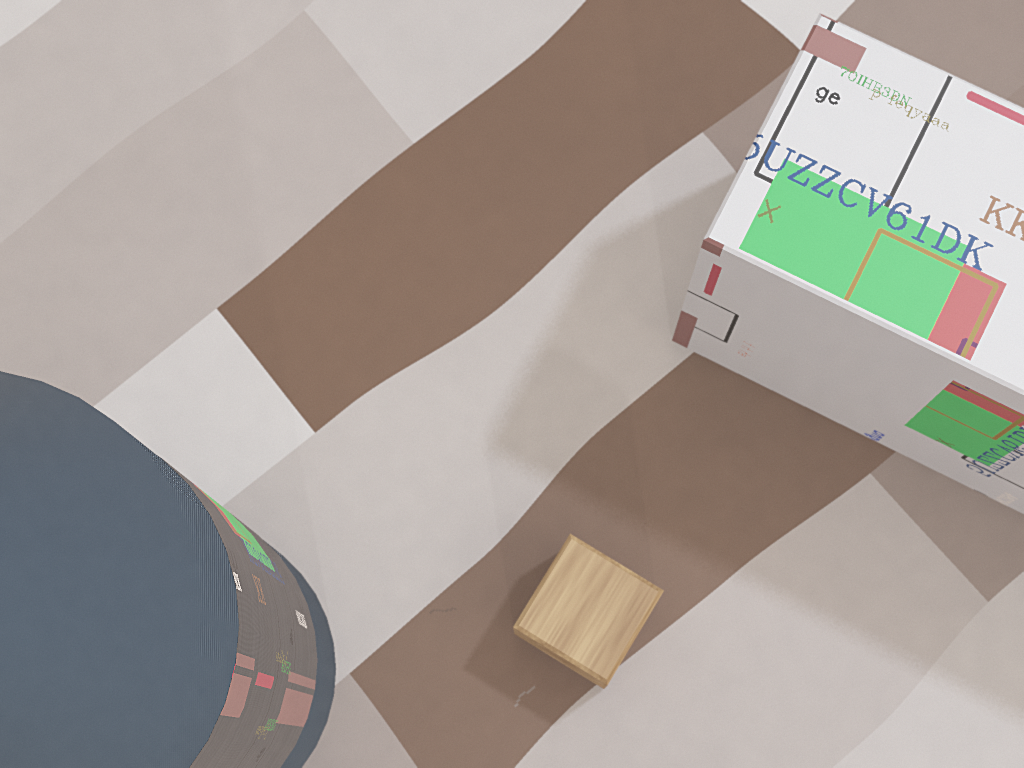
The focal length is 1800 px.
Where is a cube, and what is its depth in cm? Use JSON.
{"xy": [587, 611], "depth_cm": 43.0}
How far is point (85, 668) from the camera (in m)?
0.248
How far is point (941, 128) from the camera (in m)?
0.382
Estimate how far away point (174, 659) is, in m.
0.266
